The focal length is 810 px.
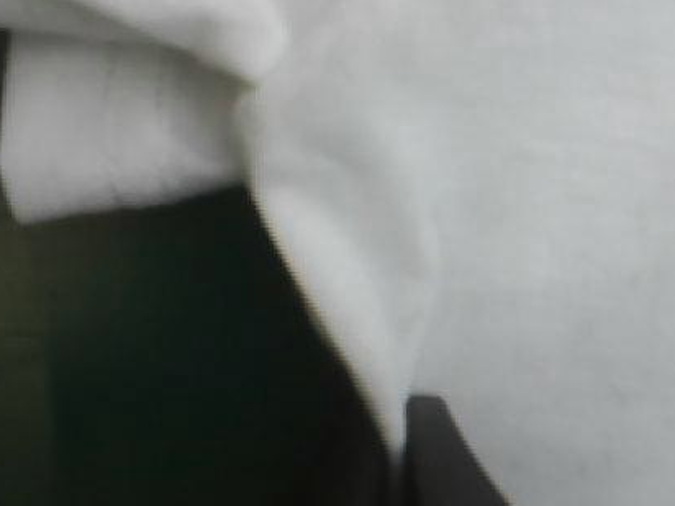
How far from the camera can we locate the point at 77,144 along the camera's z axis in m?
0.107

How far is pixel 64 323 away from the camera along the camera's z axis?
0.386ft

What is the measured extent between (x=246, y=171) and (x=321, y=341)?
27mm

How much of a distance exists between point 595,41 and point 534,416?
0.177 ft

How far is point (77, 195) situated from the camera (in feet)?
0.358

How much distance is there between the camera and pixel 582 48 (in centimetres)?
10.9

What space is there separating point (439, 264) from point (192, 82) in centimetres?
4.1

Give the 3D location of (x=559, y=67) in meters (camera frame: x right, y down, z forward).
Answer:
(0.030, -0.025, 0.109)

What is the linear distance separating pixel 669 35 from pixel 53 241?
89mm

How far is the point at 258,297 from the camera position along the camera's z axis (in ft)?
0.380

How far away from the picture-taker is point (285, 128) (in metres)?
0.107

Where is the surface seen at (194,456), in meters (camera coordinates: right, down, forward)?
(-0.021, 0.030, 0.122)

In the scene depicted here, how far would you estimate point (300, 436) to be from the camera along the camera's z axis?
4.73 inches

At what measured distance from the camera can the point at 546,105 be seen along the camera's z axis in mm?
110

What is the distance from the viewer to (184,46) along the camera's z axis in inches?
4.09

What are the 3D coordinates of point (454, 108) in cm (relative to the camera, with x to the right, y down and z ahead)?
(1.6, -2.0, 11.0)

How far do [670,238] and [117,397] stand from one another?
0.270ft
